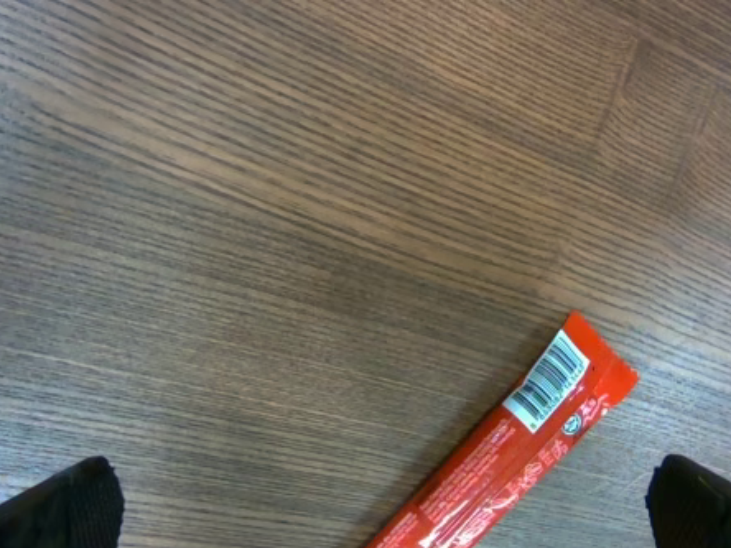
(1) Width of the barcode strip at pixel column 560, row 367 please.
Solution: 0.5 inches
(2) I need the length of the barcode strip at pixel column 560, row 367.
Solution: 1.2 inches
